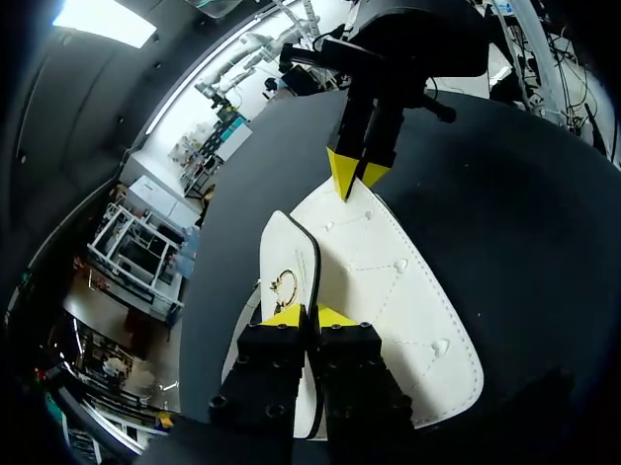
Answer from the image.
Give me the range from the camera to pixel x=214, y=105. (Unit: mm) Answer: About 1328 mm from the camera.
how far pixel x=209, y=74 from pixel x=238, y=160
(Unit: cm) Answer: My estimate is 83.1 cm.
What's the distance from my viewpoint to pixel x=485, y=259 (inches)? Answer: Pixel x=485, y=259 sits about 4.3 in away.
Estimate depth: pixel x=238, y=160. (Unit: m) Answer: 1.014 m, roughly.
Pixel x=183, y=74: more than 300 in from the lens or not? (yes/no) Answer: No.
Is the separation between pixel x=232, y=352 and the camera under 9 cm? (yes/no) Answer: No.
